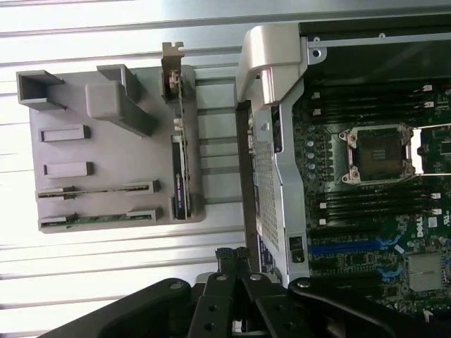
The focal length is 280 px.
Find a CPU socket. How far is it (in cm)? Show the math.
Location: (379, 149)
Edges: (347, 156), (410, 152)
Apparent span = √((410 - 347)² + (156 - 152)²) = 63 px
True span ≈ 8.2 cm
Distance = focal length × true span / apparent span = 280 × 8.2 / 63 = 36.4 cm
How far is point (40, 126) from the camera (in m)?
0.356
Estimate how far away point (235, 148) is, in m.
0.372
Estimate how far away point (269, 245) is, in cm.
27.7
